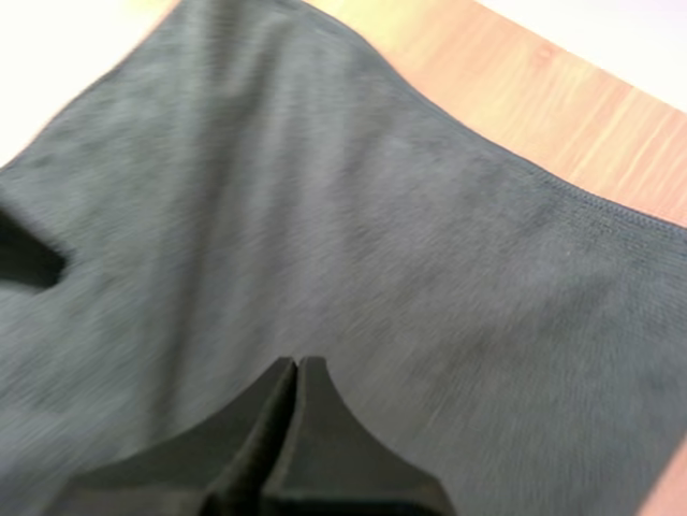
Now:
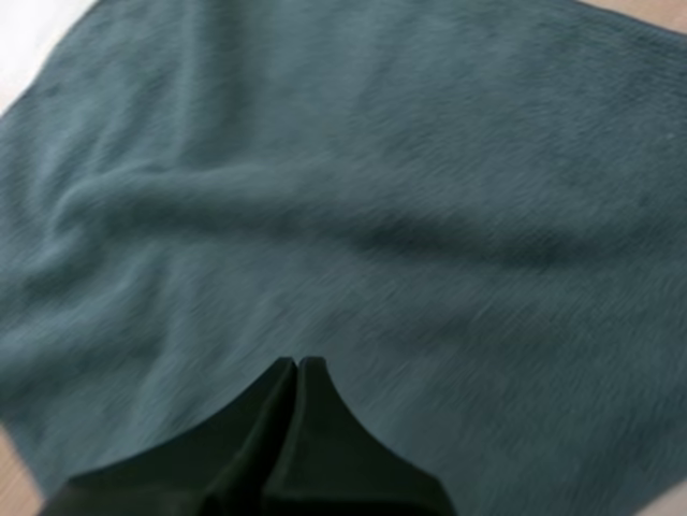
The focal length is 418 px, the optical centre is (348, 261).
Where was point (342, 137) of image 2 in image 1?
[310, 224]
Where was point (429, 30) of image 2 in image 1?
[389, 147]
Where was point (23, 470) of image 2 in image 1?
out of view
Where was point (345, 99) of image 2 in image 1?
[314, 192]
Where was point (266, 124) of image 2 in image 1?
[240, 203]
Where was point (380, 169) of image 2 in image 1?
[341, 256]
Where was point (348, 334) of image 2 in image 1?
hidden
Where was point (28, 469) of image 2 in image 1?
out of view
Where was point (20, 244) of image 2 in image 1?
out of view
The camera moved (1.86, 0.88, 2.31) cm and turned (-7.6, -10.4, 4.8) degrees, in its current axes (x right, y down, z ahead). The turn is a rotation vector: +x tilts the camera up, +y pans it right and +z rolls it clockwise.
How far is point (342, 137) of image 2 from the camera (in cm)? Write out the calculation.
Same point in image 1: (310, 224)
Lens distortion: small
With the camera's turn undone = (310, 224) rotated by (7.6, 10.4, -4.8) degrees = (381, 167)
Parallax in x = 381 - 342 = 39 px
Pixels from centre = 381 - 348 = 33 px
Depth = (focal length × move right - pixels from centre × move ahead) / parallax = (418 × 1.86 - 33 × 2.31) / 39 = (777.48 - 76.23) / 39 = 701.25 / 39 = 18.0 cm
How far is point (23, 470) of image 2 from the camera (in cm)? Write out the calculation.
Same point in image 1: out of view, so can't triangulate
Depth by eye ≈ 21.9 cm
